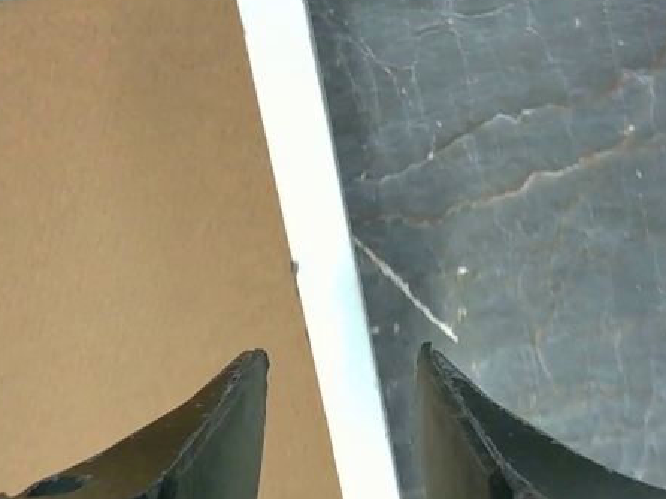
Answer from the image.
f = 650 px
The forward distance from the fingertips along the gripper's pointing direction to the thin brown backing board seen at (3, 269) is five centimetres.
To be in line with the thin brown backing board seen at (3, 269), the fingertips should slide ten centimetres to the left.
